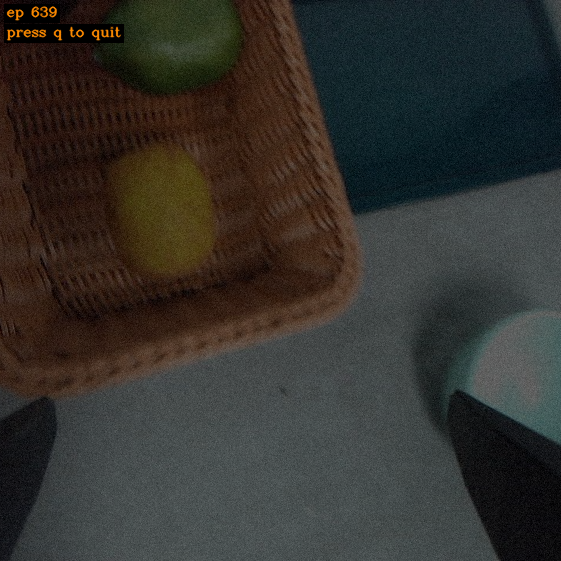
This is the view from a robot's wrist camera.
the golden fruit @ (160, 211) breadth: 54 mm
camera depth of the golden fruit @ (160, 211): 268 mm
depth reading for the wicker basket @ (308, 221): 297 mm
